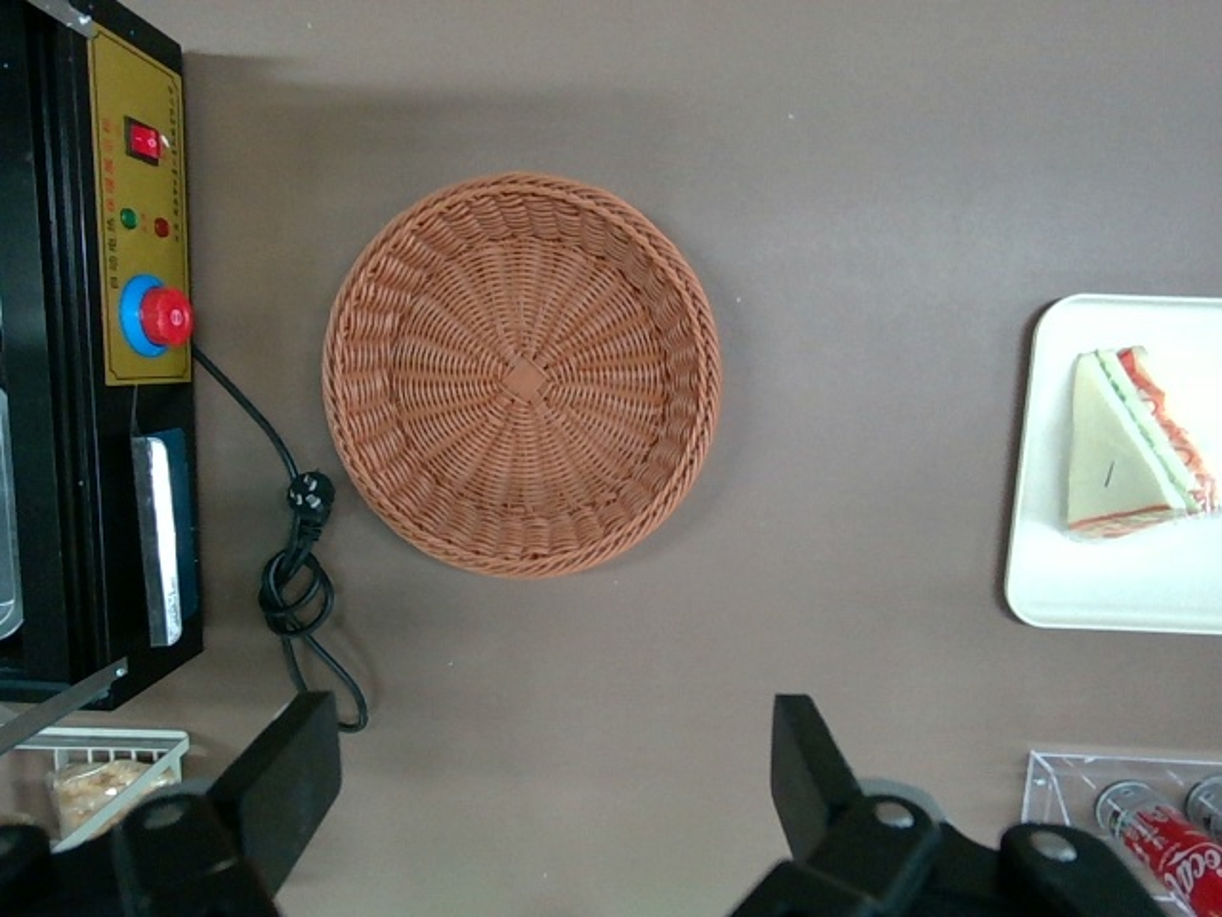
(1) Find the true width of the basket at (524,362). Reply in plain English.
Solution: The width of the basket at (524,362) is 28.9 cm.
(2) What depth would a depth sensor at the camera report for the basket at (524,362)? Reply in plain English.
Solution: In camera coordinates, the basket at (524,362) has a depth of 57.7 cm.
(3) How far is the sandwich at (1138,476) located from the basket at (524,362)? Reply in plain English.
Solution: In the real scene, the sandwich at (1138,476) and the basket at (524,362) are separated by 45.2 cm, point to point.
